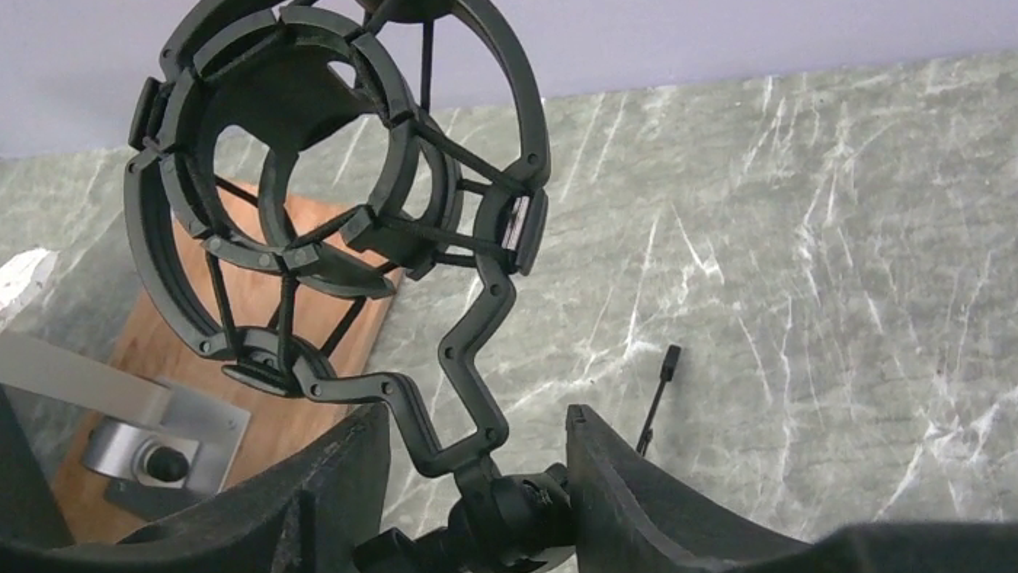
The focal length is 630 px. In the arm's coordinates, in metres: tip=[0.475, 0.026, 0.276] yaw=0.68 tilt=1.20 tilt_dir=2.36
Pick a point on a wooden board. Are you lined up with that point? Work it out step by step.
Wooden board: pixel (290, 422)
Spot straight below the gripper: (475, 415)
Offset right in the image ≈ -0.225 m
Offset up in the image ≈ 0.052 m
Image right, in the arm's axes = (cos(yaw), sin(yaw)) = (cos(0.68), sin(0.68)) = (0.778, 0.629)
Image up, in the arm's axes = (-sin(yaw), cos(yaw)) = (-0.629, 0.778)
Move = offset right × image right + offset up × image up = -0.225 × (0.778, 0.629) + 0.052 × (-0.629, 0.778) = (-0.208, -0.101) m
Goal = tip + move = (0.475, 0.026) + (-0.208, -0.101) = (0.267, -0.075) m
Distance to move = √((-0.208)² + (-0.101)²) = 0.231 m
Lined up (within 0.02 m)? 0.231 ≥ 0.02, so no
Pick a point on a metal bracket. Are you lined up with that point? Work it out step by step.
Metal bracket: pixel (195, 439)
Spot straight below the gripper: (475, 415)
Offset right in the image ≈ -0.292 m
Offset up in the image ≈ 0.040 m (as if seen from straight overhead; perspective puts the point's pixel below the landing spot)
Image right, in the arm's axes = (cos(yaw), sin(yaw)) = (cos(0.68), sin(0.68)) = (0.778, 0.629)
Image up, in the arm's axes = (-sin(yaw), cos(yaw)) = (-0.629, 0.778)
Move = offset right × image right + offset up × image up = -0.292 × (0.778, 0.629) + 0.040 × (-0.629, 0.778) = (-0.252, -0.153) m
Goal = tip + move = (0.475, 0.026) + (-0.252, -0.153) = (0.223, -0.127) m
Distance to move = √((-0.252)² + (-0.153)²) = 0.295 m
Lined up (within 0.02 m)? 0.295 ≥ 0.02, so no
